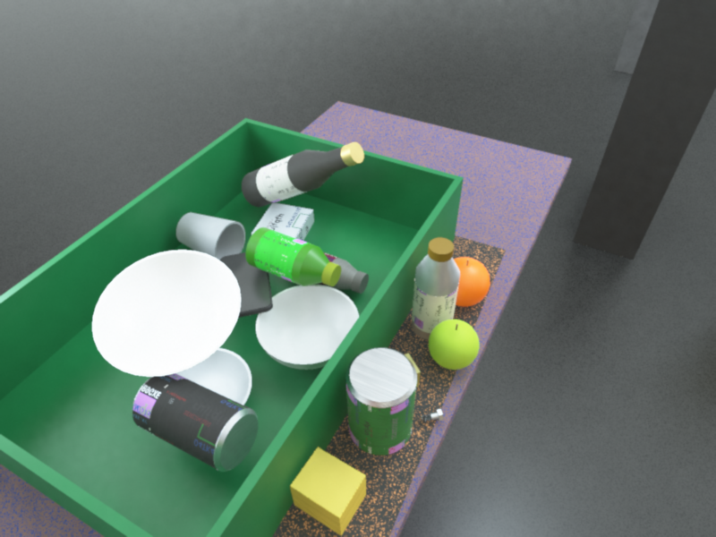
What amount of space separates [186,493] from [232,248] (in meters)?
0.384

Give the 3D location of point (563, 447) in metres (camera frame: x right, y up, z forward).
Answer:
(0.545, -0.474, 1.391)

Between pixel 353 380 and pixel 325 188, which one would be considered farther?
pixel 325 188

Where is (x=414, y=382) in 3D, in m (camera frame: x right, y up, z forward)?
(0.058, -0.117, 0.537)

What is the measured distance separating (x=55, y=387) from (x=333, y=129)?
722 millimetres

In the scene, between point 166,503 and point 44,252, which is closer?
point 166,503

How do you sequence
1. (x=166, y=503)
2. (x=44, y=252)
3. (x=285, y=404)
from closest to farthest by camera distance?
(x=166, y=503), (x=285, y=404), (x=44, y=252)

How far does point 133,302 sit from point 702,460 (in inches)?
56.90

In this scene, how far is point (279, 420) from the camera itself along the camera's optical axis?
2.050 ft

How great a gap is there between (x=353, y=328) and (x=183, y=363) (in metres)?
0.195

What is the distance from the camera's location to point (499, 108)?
2724 mm

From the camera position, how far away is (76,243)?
2.239ft

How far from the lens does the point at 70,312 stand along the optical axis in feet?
2.305

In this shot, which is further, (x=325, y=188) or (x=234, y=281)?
(x=325, y=188)

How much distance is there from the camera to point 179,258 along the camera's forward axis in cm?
64.4

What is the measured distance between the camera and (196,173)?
834 mm

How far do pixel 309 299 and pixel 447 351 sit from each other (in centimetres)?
20.5

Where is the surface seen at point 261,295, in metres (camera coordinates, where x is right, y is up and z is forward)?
(-0.128, -0.036, 0.697)

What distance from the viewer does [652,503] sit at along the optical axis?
4.208 ft

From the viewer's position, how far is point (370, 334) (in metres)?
0.613

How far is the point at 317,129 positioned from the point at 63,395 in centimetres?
71.1

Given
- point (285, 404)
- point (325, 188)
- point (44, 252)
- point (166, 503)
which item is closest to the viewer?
point (166, 503)

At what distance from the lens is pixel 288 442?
490 millimetres
